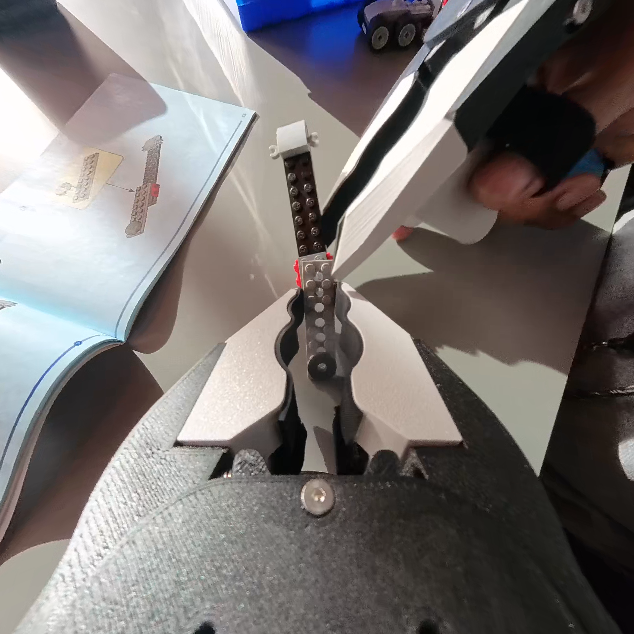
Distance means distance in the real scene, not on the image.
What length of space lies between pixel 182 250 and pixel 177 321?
0.158 feet

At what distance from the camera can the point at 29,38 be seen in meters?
0.228

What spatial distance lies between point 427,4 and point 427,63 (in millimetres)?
182

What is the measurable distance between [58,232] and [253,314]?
0.449 feet

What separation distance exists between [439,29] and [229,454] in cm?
18.7

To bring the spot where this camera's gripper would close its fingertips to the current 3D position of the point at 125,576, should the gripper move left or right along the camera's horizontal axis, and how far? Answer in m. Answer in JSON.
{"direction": "left", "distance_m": 0.030}

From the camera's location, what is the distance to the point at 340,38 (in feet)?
0.793

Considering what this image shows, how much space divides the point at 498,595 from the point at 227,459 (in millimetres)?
54

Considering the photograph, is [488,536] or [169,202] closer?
[488,536]

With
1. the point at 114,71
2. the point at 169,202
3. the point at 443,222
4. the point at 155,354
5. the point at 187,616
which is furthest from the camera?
the point at 114,71

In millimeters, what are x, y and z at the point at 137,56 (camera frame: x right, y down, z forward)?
(-153, -222, 226)

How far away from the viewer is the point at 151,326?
0.513 ft

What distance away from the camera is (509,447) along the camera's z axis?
62 mm

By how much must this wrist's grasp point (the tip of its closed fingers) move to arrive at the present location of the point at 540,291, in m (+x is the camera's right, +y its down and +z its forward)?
(0.143, 0.000, 0.018)

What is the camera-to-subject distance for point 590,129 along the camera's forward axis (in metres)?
0.097

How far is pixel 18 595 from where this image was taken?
0.384 ft

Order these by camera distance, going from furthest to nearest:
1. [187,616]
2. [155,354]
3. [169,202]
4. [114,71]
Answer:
[114,71] → [169,202] → [155,354] → [187,616]

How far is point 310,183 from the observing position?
0.143 meters

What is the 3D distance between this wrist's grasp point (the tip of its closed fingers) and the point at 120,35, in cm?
29.9

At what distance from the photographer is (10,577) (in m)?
0.119

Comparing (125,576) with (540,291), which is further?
(540,291)

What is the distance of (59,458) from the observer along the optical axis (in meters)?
0.134

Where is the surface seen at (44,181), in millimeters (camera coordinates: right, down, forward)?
(-187, -93, 183)

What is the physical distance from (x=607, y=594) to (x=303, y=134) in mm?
373

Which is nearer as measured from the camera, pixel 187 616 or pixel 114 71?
pixel 187 616

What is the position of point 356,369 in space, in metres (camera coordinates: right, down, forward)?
(0.012, 0.017, 0.083)

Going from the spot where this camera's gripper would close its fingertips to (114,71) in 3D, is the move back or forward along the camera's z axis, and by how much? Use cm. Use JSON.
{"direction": "forward", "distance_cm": 6.7}
